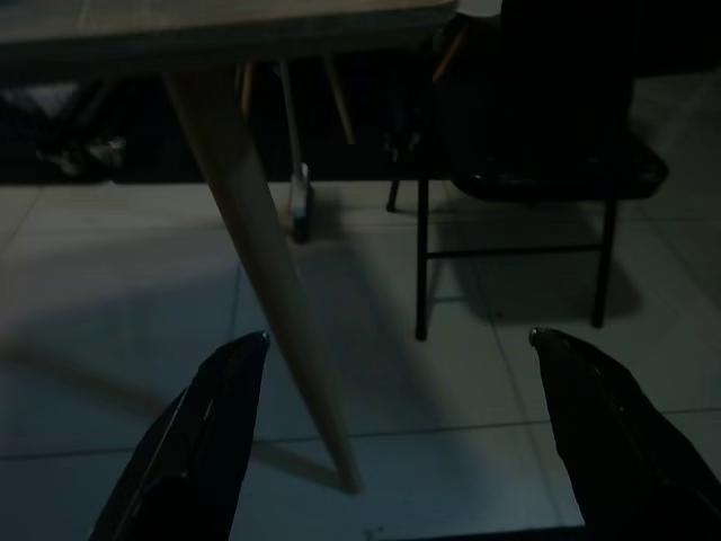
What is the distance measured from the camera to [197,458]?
7.0 cm

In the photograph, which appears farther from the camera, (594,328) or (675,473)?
(594,328)

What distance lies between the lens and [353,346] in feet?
3.053

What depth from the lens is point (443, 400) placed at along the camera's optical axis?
2.812ft

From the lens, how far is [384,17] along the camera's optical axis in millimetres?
220

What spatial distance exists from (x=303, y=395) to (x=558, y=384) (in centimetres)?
46.7

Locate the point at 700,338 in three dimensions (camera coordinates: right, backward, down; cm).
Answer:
(73.4, -99.3, 15.9)

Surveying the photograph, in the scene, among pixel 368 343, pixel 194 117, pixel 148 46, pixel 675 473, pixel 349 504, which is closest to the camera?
pixel 675 473

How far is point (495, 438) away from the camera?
0.812 meters

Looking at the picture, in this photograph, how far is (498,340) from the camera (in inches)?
37.47

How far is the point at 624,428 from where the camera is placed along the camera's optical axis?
2.97 inches

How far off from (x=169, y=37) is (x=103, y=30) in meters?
0.025

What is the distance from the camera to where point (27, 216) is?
117.4 centimetres

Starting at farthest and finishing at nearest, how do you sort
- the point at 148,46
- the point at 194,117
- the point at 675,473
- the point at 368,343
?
the point at 368,343 → the point at 194,117 → the point at 148,46 → the point at 675,473

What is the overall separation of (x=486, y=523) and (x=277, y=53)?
2.433 ft

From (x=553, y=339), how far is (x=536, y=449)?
79.2 cm

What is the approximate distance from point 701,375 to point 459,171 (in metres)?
0.671

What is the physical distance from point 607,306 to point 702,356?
0.198 m

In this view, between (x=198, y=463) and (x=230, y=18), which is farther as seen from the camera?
(x=230, y=18)

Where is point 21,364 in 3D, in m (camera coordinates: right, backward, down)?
(-0.647, -0.881, 0.191)

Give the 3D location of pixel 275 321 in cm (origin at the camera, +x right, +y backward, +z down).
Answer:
(-8.3, -45.3, 5.6)

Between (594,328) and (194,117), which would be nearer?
(194,117)

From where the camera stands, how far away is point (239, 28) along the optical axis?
0.203m
